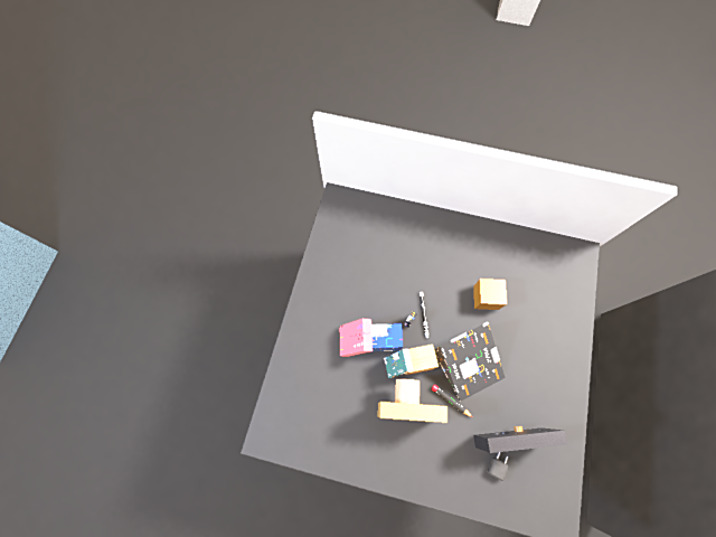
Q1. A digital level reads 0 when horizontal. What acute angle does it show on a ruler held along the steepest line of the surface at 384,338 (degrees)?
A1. 0

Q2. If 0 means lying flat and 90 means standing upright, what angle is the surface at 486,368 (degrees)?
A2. 36

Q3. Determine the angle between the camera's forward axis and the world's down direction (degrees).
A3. 19

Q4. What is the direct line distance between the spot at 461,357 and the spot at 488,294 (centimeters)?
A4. 17

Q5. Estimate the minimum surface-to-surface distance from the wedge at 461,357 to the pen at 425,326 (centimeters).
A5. 3

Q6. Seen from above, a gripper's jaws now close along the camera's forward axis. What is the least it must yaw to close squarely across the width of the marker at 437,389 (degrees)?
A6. 38

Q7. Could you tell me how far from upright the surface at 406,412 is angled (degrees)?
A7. 90

